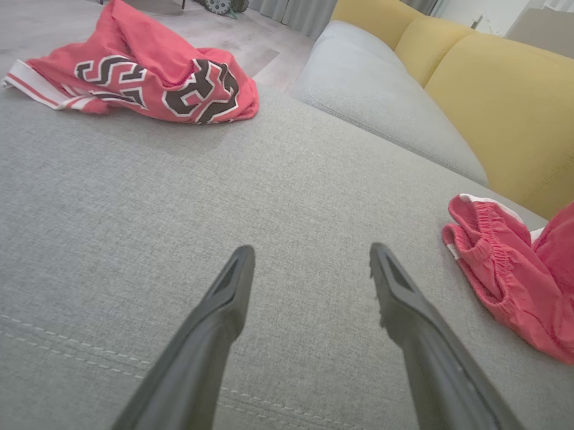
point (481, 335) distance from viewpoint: 0.230 m
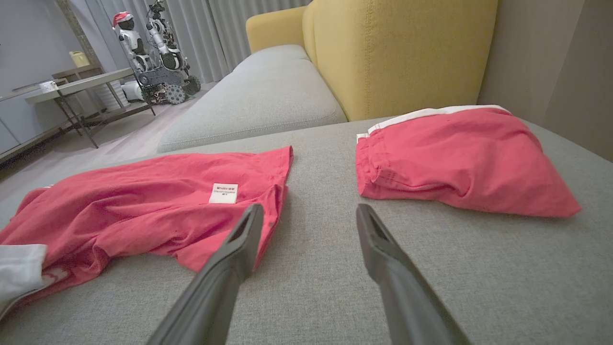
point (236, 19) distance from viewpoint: 3.050 m
